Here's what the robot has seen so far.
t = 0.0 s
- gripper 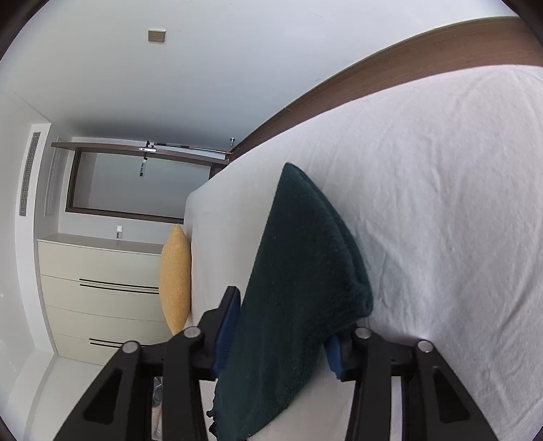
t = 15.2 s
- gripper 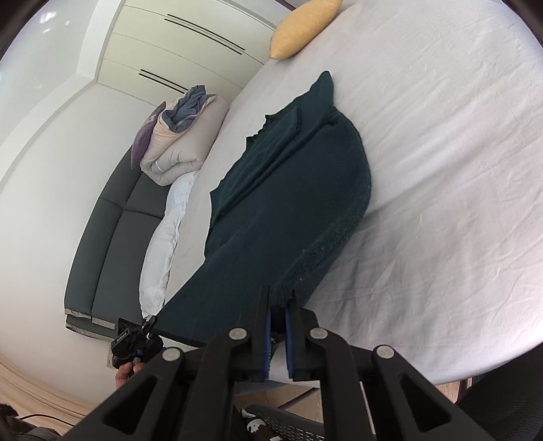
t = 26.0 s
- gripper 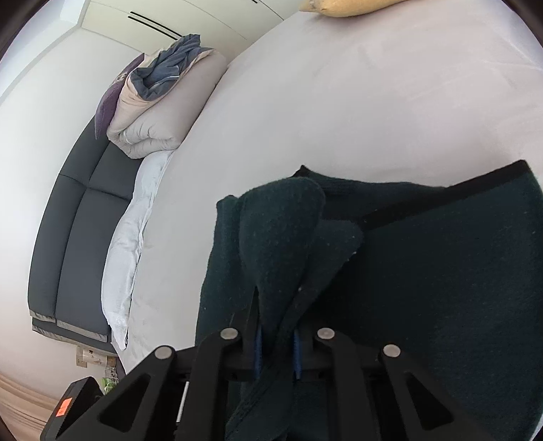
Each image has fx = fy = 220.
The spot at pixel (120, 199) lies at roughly 116 cm from the camera.
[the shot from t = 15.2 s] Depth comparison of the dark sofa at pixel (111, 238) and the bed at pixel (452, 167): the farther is the dark sofa.
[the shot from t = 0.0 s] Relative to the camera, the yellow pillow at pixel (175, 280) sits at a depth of 76 cm.
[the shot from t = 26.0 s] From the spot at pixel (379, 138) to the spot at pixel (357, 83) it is 11 cm.
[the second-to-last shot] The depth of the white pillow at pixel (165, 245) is 114 cm.
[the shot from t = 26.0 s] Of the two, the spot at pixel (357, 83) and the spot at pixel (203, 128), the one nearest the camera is the spot at pixel (357, 83).
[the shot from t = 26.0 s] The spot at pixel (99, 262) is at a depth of 100 cm.
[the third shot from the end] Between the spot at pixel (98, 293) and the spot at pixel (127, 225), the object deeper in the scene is the spot at pixel (127, 225).
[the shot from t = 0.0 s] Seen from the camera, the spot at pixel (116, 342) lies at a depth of 189 cm.
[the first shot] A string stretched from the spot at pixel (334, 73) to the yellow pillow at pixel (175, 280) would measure 152 cm.
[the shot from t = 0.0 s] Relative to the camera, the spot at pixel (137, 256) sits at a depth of 212 cm.
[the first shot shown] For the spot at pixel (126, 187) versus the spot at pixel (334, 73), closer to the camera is the spot at pixel (334, 73).
